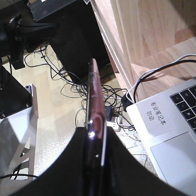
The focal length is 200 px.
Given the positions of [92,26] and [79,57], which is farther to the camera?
[79,57]

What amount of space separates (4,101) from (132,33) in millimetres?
339

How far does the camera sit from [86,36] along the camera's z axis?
4.361 ft

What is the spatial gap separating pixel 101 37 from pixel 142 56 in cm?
94.3

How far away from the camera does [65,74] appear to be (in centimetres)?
167.6

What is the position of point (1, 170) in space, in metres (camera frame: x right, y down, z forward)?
(-0.206, 0.155, 0.435)

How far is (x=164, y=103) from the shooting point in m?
0.401

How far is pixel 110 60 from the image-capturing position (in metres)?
1.277

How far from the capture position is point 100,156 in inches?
3.42

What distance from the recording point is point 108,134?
10.4 cm

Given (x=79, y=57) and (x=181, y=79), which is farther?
(x=79, y=57)

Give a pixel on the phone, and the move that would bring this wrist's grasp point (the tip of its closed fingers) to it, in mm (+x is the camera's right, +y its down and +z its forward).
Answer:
[94, 90], offset (0, -31, 2)

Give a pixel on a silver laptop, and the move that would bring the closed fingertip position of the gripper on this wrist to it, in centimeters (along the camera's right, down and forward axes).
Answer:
(192, 122), offset (16.8, 1.7, 24.3)

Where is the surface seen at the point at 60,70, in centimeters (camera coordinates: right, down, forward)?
(-31.2, -23.5, 167.6)

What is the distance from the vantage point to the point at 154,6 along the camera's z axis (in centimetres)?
39.5

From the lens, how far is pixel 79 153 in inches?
3.40

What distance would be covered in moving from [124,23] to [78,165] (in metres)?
0.377

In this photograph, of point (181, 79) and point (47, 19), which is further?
point (47, 19)

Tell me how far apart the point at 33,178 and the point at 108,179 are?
463 millimetres
